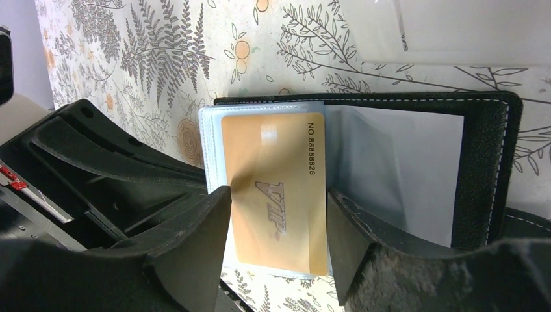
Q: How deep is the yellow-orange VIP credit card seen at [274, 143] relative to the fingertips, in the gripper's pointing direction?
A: approximately 13 mm
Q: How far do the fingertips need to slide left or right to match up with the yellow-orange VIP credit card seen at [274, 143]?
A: left: 1 mm
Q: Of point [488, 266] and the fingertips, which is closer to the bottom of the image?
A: point [488, 266]
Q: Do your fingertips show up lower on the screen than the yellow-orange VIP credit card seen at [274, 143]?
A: yes
